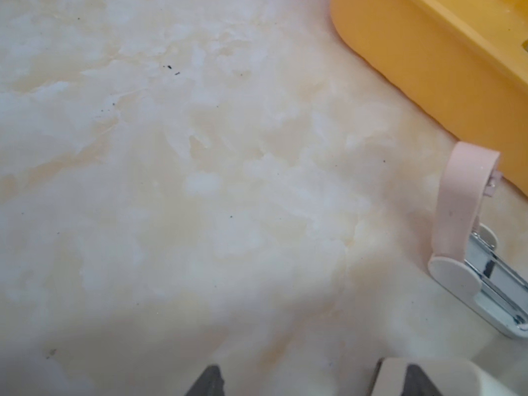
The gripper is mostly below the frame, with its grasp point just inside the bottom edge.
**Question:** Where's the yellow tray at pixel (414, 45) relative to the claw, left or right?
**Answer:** Pretty sure it's right.

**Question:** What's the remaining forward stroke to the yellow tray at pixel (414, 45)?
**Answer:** 0.14 m from the fingertips.

